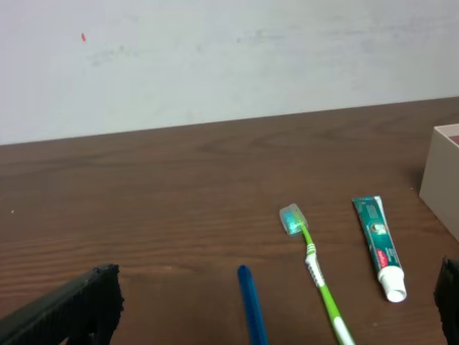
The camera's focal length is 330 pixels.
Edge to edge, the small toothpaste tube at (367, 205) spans 0.02 meters.
